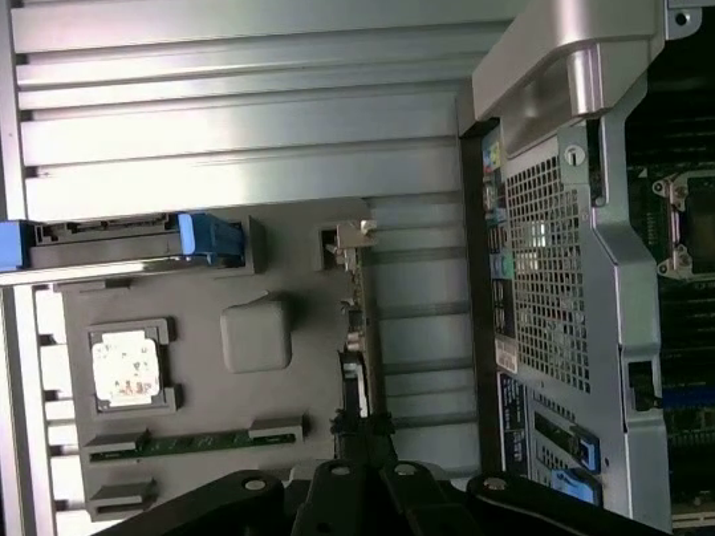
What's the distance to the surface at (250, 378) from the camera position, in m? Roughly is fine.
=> 0.37 m
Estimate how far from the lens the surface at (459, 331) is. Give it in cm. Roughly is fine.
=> 38 cm
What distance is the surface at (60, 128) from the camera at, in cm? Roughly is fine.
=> 37 cm
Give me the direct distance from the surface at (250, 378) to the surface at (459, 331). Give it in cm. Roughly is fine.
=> 15 cm
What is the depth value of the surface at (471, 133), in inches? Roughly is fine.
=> 14 in
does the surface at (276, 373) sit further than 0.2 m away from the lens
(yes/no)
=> Yes
